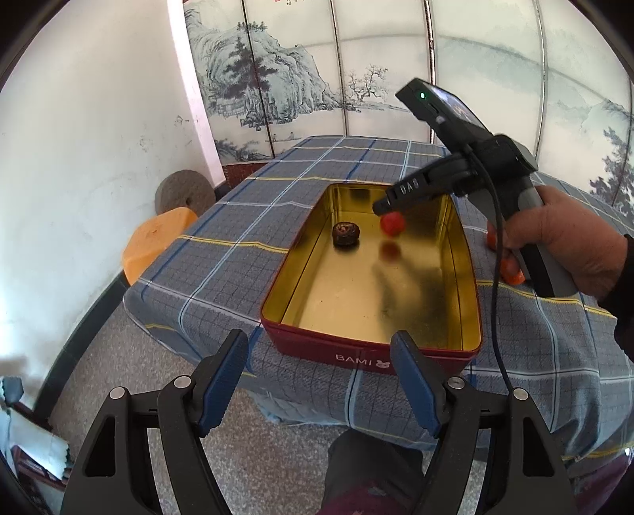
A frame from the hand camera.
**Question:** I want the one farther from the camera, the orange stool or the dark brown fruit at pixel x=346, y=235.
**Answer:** the orange stool

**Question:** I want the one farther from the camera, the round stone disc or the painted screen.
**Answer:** the round stone disc

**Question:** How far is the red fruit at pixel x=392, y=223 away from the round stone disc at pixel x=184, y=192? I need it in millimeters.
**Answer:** approx. 1539 mm

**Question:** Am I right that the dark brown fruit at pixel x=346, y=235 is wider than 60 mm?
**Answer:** nope

